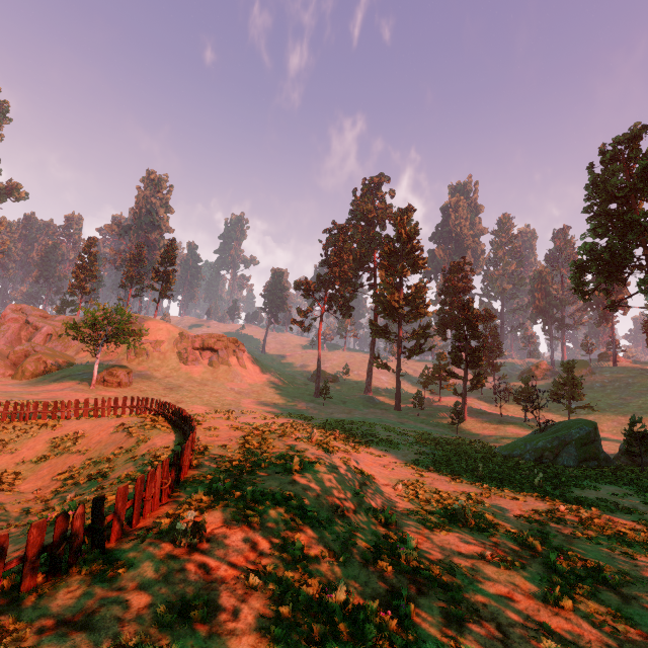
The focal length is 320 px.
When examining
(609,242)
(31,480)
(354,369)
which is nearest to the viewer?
(31,480)

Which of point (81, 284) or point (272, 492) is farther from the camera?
point (81, 284)

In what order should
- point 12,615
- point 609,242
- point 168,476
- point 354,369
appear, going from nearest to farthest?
point 12,615, point 168,476, point 609,242, point 354,369

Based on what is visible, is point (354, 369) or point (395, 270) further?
point (354, 369)

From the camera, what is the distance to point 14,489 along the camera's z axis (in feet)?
48.0

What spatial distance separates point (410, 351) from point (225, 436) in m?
38.6

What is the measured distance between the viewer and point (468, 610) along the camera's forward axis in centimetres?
679

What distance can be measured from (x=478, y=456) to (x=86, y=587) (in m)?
24.7

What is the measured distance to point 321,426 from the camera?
31125mm

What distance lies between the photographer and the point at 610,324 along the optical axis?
66.5 metres

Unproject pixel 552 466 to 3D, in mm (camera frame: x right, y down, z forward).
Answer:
(15481, 9646, 21969)

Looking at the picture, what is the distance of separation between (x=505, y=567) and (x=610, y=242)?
112 ft

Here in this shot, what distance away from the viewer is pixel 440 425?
40.1 meters

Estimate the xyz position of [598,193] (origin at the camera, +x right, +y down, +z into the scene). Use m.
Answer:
(25.17, -11.92, 29.67)

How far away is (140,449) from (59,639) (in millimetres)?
11446

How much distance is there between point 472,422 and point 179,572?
138 feet

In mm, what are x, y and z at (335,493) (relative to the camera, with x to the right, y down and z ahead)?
(391, 5696, 10883)

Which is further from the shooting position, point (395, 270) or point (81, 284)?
point (81, 284)

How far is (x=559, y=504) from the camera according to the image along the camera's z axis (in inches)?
546

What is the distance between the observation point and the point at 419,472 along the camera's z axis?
1809cm

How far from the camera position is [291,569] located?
711 cm

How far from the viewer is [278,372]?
65.1 meters

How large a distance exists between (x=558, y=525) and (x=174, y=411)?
18263 millimetres
